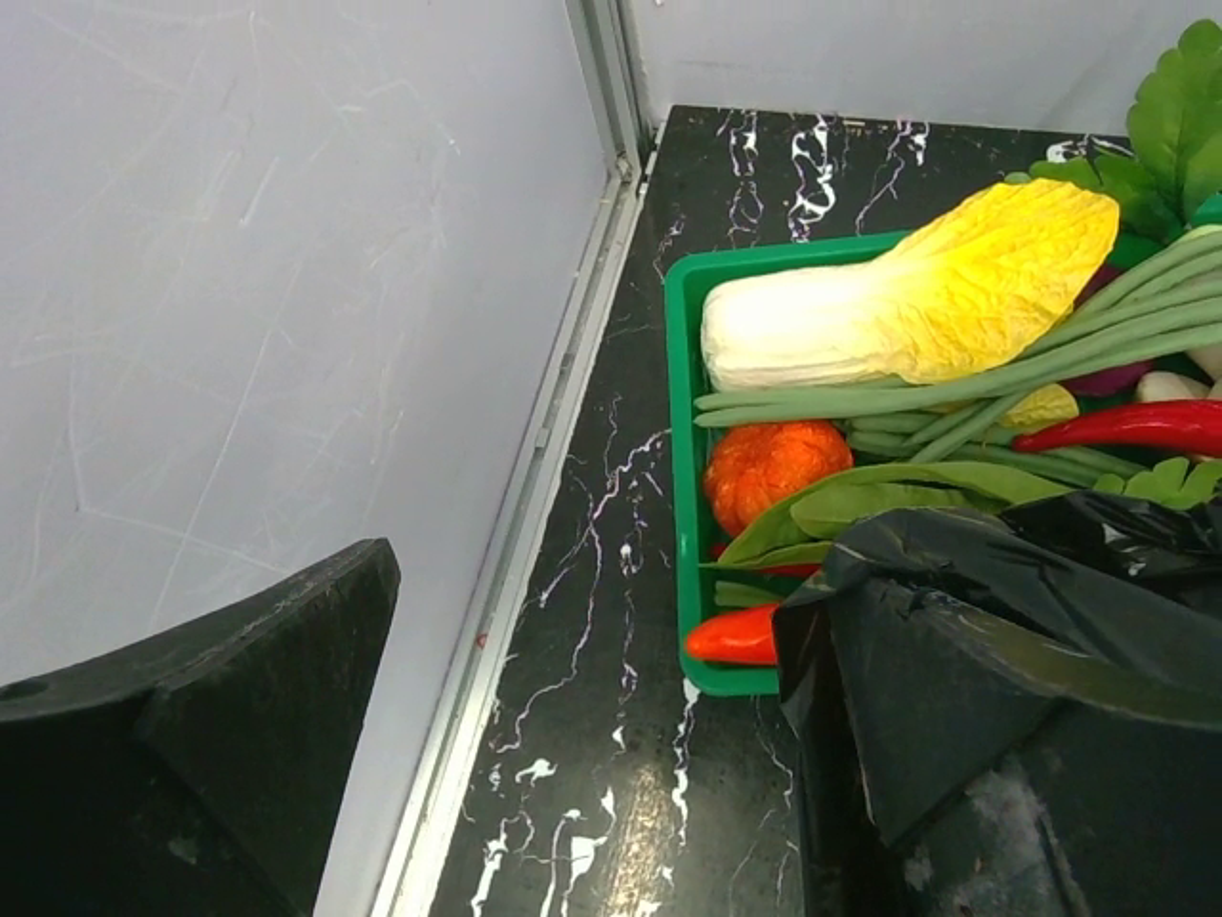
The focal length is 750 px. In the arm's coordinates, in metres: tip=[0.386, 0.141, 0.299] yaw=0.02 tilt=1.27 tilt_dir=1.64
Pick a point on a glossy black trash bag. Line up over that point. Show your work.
Glossy black trash bag: pixel (1003, 682)
Spot straight below the gripper: (693, 691)
Gap right in the picture: about 0.055 m
Gap up in the picture: about -0.031 m
Picture right, in the arm's axes = (cos(yaw), sin(yaw)) = (cos(0.02), sin(0.02)) = (1.000, 0.020)
Picture up, in the arm's axes = (-sin(yaw), cos(yaw)) = (-0.020, 1.000)
Move = gap right * picture right + gap up * picture up = 0.055 * (1.000, 0.020) + (-0.031) * (-0.020, 1.000) = (0.056, -0.030) m
Goal = tip + move = (0.386, 0.141) + (0.056, -0.030) = (0.442, 0.111) m
Distance to move = sqrt(0.056^2 + (-0.030)^2) = 0.064 m
Lined up to begin with (within 0.02 m)? 0.064 >= 0.02, so no
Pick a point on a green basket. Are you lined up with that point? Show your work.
Green basket: pixel (694, 276)
Spot straight below the gripper: (693, 691)
Gap right in the picture: about 0.011 m
Gap up in the picture: about 0.231 m
Picture right, in the arm's axes = (cos(yaw), sin(yaw)) = (cos(0.02), sin(0.02)) = (1.000, 0.020)
Picture up, in the arm's axes = (-sin(yaw), cos(yaw)) = (-0.020, 1.000)
Move = gap right * picture right + gap up * picture up = 0.011 * (1.000, 0.020) + 0.231 * (-0.020, 1.000) = (0.006, 0.231) m
Goal = tip + move = (0.386, 0.141) + (0.006, 0.231) = (0.392, 0.372) m
Distance to move = sqrt(0.006^2 + 0.231^2) = 0.231 m
Lined up (within 0.02 m)? 0.231 >= 0.02, so no
